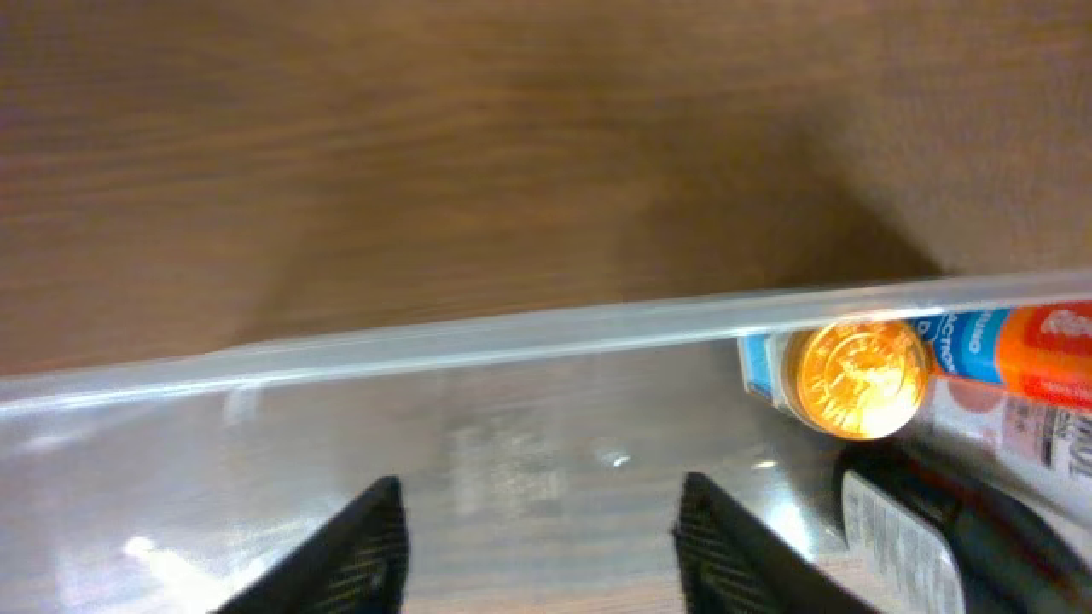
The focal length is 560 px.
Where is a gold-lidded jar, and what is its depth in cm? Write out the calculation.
Location: (855, 364)
Opposite edges: (782, 380), (927, 380)
Span in the image = 927 - 782 = 145 px
Actual span ≈ 4.4 cm
Depth = focal length × actual span / span in the image = 560 × 4.4 / 145 = 17.0 cm
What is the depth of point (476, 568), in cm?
23.0
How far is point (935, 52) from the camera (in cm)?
21.2
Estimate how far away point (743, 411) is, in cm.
22.5
